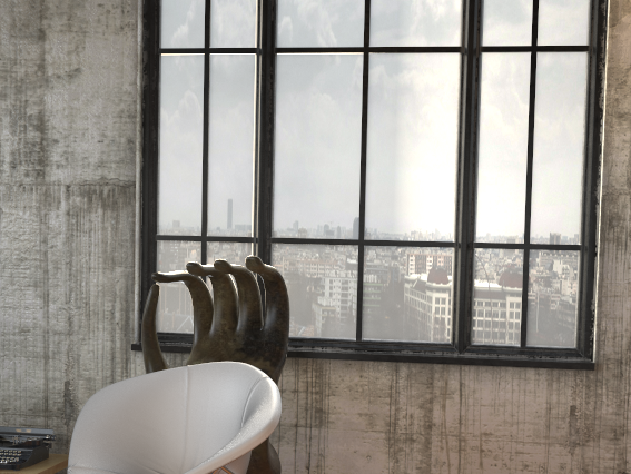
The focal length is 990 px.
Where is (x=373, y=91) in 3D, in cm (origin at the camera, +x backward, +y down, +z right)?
(-540, -78, 31)

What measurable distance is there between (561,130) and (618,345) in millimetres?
1164

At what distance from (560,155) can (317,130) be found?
1.31 m

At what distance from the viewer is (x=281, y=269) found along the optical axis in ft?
18.0

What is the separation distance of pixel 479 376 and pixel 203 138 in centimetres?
201

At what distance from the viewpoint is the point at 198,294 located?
5.03 meters

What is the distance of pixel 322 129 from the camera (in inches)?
215

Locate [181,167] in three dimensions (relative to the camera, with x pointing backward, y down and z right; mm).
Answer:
(-5593, -385, -746)

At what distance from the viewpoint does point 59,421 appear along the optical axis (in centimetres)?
560

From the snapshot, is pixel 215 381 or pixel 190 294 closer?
pixel 215 381

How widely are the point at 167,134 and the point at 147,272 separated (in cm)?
78

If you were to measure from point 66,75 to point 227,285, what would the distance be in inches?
63.5

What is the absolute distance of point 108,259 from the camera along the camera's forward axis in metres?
5.56

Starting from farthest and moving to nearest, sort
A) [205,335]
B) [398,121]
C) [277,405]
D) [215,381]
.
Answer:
[398,121] > [205,335] > [215,381] > [277,405]

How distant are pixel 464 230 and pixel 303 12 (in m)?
1.48

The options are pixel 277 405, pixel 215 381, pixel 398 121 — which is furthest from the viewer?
pixel 398 121

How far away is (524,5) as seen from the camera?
17.3 feet

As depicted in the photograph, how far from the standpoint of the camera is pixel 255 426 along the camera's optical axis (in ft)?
12.0

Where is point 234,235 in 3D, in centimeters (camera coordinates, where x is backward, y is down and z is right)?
(-553, -1, -45)

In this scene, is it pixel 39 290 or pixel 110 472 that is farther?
pixel 39 290

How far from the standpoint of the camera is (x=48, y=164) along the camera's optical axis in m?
5.63

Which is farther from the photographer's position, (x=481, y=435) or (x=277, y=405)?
(x=481, y=435)

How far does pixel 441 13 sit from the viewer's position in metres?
5.34
